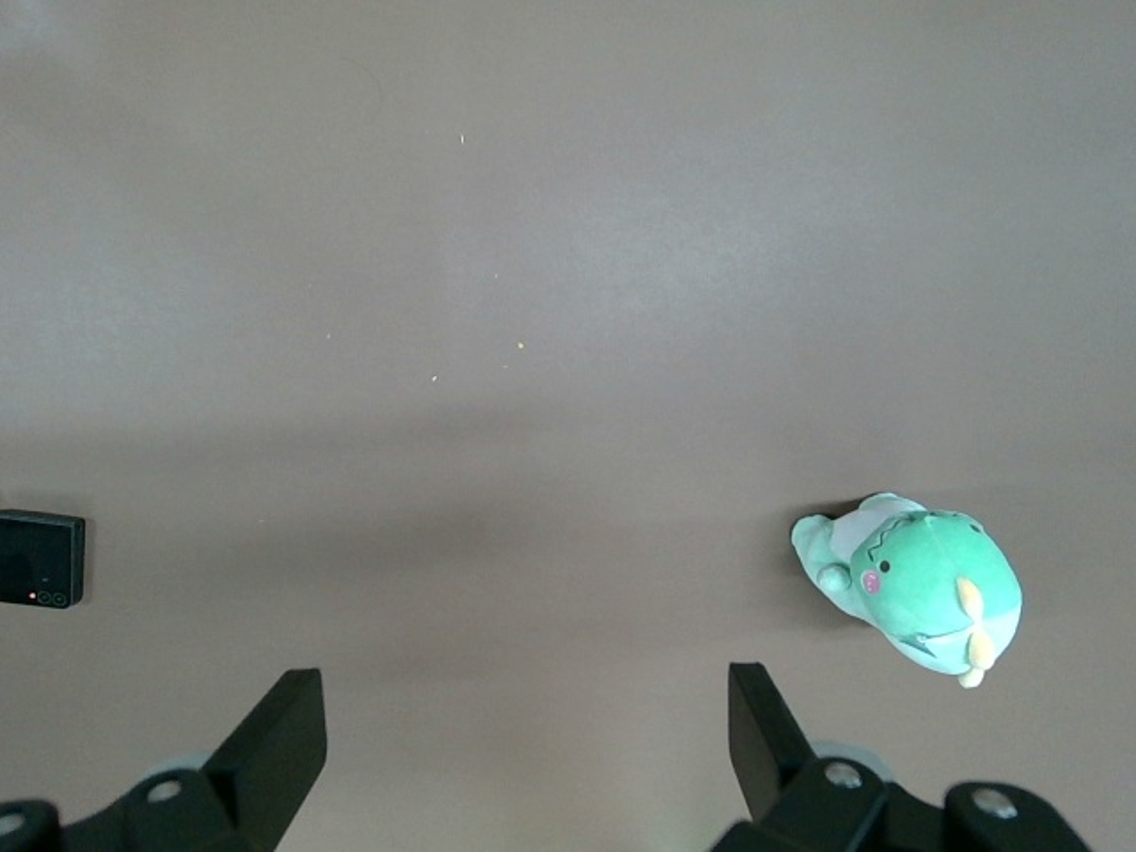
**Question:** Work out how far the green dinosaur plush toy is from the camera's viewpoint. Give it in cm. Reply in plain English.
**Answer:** 44.2 centimeters, roughly.

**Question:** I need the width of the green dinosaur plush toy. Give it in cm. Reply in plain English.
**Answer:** Something like 9.5 centimeters.

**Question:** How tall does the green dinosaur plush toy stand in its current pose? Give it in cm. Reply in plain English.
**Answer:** Its top is 18.6 centimeters up.

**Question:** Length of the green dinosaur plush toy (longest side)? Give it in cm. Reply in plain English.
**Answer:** I make the green dinosaur plush toy about 15.0 centimeters.

